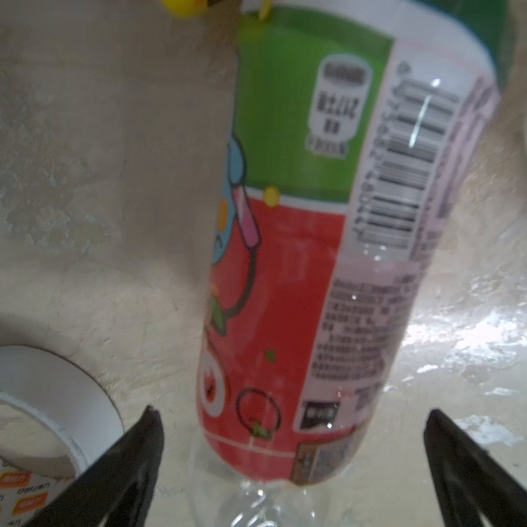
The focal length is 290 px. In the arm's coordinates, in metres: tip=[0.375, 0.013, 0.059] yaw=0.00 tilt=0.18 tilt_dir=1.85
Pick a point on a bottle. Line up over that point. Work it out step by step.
Bottle: pixel (369, 92)
Where the gripper would land: (290, 424)
Gap right in the image ≈ 0.015 m
Gap up in the image ≈ 0.086 m
Image right, in the arm's axes = (cos(yaw), sin(yaw)) = (cos(0.00), sin(0.00)) = (1.000, 0.000)
Image up, in the arm's axes = (-sin(yaw), cos(yaw)) = (0.000, 1.000)
Move = gap right × image right + gap up × image up = 0.015 × (1.000, 0.000) + 0.086 × (0.000, 1.000) = (0.015, 0.086) m
New position = tip + move = (0.375, 0.013) + (0.015, 0.086) = (0.390, 0.099) m
Distance to move = √(0.015² + 0.086²) = 0.087 m
Lined up to begin with (within 0.02 m)? 0.087 ≥ 0.02, so no
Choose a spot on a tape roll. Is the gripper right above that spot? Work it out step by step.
Tape roll: pixel (24, 377)
Where the gripper would land: (290, 424)
Gap right in the image ≈ -0.118 m
Gap up in the image ≈ -0.009 m (measured in the arm's xy plane; from this camera angle, the point appears above the landing spot)
Image right, in the arm's axes = (cos(yaw), sin(yaw)) = (cos(0.00), sin(0.00)) = (1.000, 0.000)
Image up, in the arm's axes = (-sin(yaw), cos(yaw)) = (0.000, 1.000)
Move = gap right × image right + gap up × image up = -0.118 × (1.000, 0.000) + (-0.009) × (0.000, 1.000) = (-0.118, -0.009) m
New position = tip + move = (0.375, 0.013) + (-0.118, -0.009) = (0.257, 0.004) m
Distance to move = √((-0.118)² + (-0.009)²) = 0.118 m
Lined up (within 0.02 m)? 0.118 ≥ 0.02, so no
